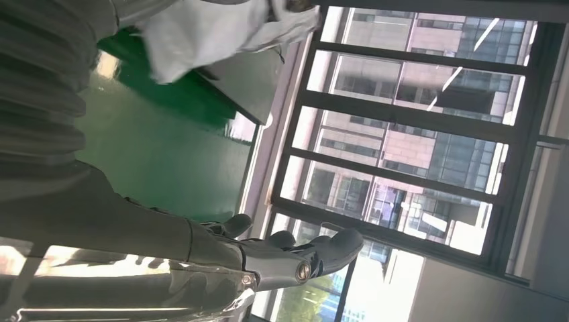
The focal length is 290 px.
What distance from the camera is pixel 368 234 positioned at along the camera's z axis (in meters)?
2.277

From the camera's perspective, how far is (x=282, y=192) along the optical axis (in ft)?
8.454
